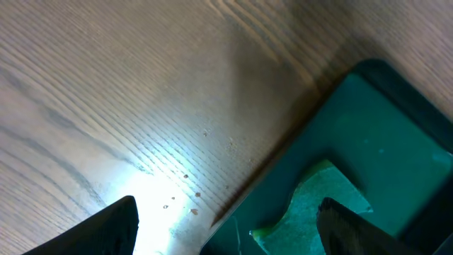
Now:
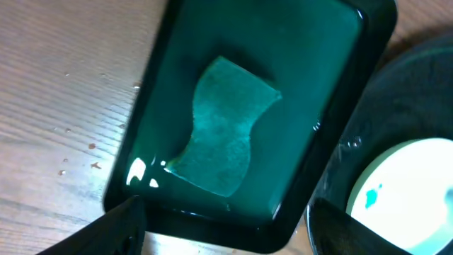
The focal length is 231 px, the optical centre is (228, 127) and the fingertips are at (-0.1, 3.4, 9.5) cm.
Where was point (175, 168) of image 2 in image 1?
[263, 241]
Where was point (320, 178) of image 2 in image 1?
out of view
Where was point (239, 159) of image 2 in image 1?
[318, 251]
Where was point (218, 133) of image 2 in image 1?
[310, 224]
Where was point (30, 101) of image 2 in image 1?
[171, 147]
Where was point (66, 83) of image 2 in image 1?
[201, 141]
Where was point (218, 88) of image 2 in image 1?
[322, 187]
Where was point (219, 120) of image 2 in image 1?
[314, 212]
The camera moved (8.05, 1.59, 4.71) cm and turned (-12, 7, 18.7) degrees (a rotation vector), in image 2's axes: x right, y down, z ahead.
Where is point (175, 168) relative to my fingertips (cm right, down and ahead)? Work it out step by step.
Same point in image 1: (263, 241)
Lens distortion: small
Without the rotation = (263, 241) rotated by (12, -7, -18.7) degrees = (258, 174)
Disparity in x = 258 - 175 = 83 px
Pixels from centre = 258 - 228 = 30 px
Depth = (focal length * move right - pixels from centre * move ahead) / disparity = (231 * 8.05 - 30 * 4.71) / 83 = (1859.55 - 141.3) / 83 = 1718.25 / 83 = 20.7 cm
Right of the camera = (x - centre x) * depth / focal length = (175 - 228) * 20.7 / 231 = -4.7 cm
Down from the camera = (y - centre y) * depth / focal length = (168 - 127) * 20.7 / 231 = 3.7 cm
From the fingertips = (right, down, depth) - fingertips = (-4.7, 3.7, 20.7) - (-0.1, 3.4, 9.5) = (-4.6, 0.3, 11.2) cm
Between the fingers? no
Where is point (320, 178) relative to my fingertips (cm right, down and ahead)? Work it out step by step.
Same point in image 1: out of view, so can't triangulate
Estimated depth: about 22.7 cm
Right of the camera: about 9.2 cm
Down from the camera: about 5.0 cm
From the fingertips = (right, down, depth) - fingertips = (9.2, 5.0, 22.7) - (-0.1, 3.4, 9.5) = (9.3, 1.6, 13.2) cm
Between the fingers? no
